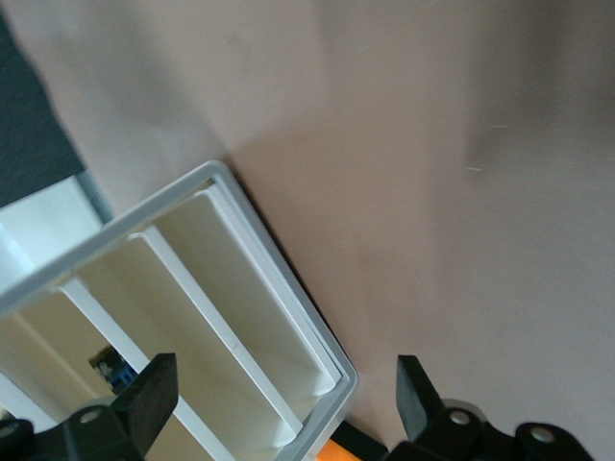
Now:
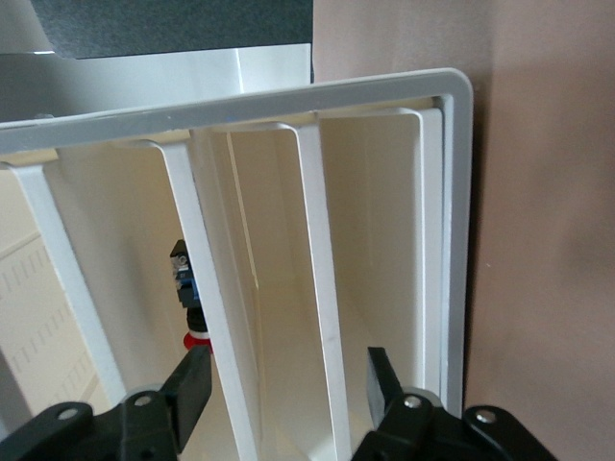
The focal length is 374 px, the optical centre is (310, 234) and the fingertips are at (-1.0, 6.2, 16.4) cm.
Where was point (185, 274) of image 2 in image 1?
[111, 374]
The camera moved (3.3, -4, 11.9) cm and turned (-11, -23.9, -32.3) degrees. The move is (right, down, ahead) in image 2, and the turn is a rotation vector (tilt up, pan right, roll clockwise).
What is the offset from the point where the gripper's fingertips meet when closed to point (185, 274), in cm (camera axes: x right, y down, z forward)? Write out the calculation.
Match in image 1: (111, 374)
Lens distortion: small
With the camera's turn undone = (111, 374) rotated by (11, 23.9, 32.3) degrees = (262, 219)
Disparity in x = 262 - 185 = 77 px
Pixels from centre = 262 - 310 = -48 px
Depth = (focal length * move right - pixels from centre * move ahead) / disparity = (374 * 3.3 - (-48) * 11.9) / 77 = (1234.2 - (-571.2)) / 77 = 1805.4 / 77 = 23.4 cm
Right of the camera = (x - centre x) * depth / focal length = (185 - 310) * 23.4 / 374 = -7.8 cm
Down from the camera = (y - centre y) * depth / focal length = (274 - 234) * 23.4 / 374 = 2.5 cm
Offset = (right, down, depth) - fingertips = (-7.8, 2.5, 23.4) - (-1.0, 6.2, 16.4) = (-6.8, -3.7, 7.0) cm
Between the fingers? no
